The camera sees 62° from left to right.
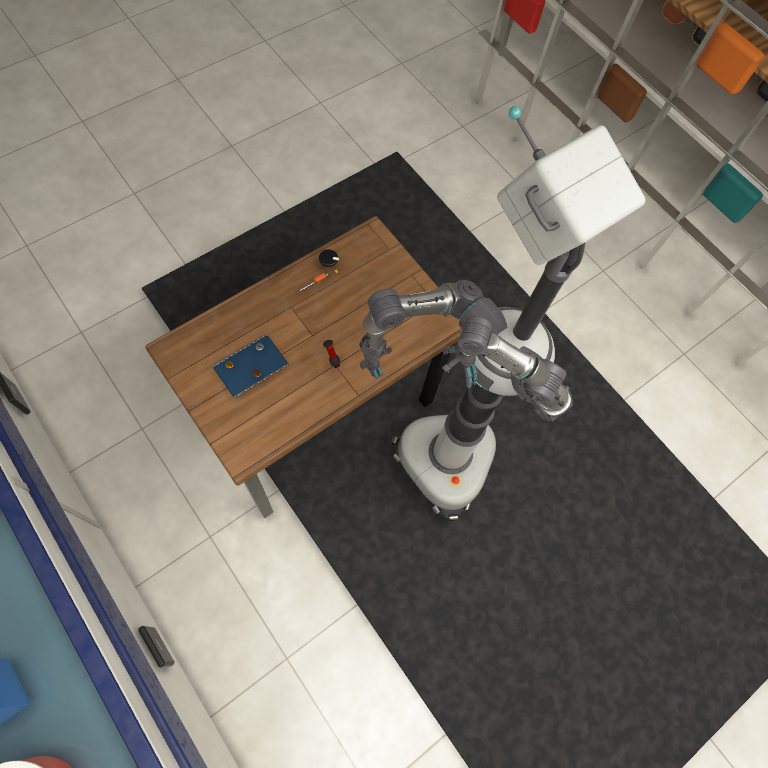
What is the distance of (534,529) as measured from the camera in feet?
9.286

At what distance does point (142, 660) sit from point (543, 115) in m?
3.523

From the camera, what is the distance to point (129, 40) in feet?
12.589

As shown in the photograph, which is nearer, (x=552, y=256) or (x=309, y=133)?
(x=552, y=256)

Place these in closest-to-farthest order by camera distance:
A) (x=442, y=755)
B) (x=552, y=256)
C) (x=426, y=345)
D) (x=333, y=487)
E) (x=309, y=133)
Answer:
(x=552, y=256)
(x=426, y=345)
(x=442, y=755)
(x=333, y=487)
(x=309, y=133)

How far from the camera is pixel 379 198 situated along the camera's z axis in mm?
3477

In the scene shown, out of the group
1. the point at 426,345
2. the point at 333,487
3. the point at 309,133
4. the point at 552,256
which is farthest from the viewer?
the point at 309,133

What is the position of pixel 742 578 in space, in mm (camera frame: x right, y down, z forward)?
(1578, 856, 2808)

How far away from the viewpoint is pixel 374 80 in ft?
12.612

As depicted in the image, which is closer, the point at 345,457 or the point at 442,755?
the point at 442,755

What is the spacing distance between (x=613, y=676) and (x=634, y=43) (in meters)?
3.219

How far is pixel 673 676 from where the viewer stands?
2632 mm

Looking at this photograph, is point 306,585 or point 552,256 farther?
point 306,585

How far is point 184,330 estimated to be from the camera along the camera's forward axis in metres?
2.237

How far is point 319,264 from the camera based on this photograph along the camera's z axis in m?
2.379

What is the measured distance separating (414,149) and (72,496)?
254.1 centimetres

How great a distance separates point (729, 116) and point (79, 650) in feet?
12.277

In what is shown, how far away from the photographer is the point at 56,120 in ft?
11.698

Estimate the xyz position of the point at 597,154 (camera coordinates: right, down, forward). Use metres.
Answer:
(0.397, -0.426, 1.185)

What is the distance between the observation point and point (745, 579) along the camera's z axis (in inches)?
110.51

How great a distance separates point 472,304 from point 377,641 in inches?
62.50

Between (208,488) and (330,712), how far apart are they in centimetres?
105.4

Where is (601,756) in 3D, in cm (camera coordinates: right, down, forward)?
(85.3, 146.1, 250.1)
